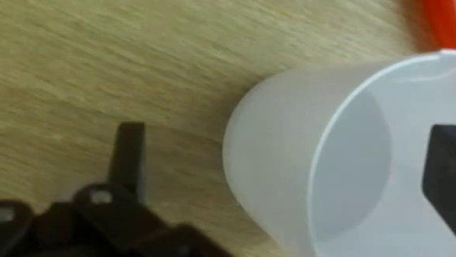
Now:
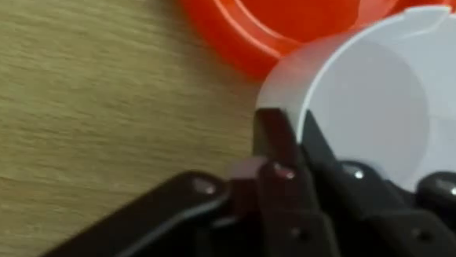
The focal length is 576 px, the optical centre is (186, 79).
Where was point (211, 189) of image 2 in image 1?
on the gripper
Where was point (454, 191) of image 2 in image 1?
on the gripper
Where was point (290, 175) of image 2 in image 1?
on the gripper
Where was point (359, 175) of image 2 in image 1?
on the gripper
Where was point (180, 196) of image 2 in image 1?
on the gripper
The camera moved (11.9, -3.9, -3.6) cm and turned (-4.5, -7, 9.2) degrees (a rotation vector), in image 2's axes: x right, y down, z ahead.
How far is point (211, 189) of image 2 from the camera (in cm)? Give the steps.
Same point in image 1: it moves with the camera, so can't triangulate
Estimated depth ≈ 11.9 cm
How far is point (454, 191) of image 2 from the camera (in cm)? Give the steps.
Same point in image 1: it moves with the camera, so can't triangulate
Estimated depth ≈ 11.8 cm
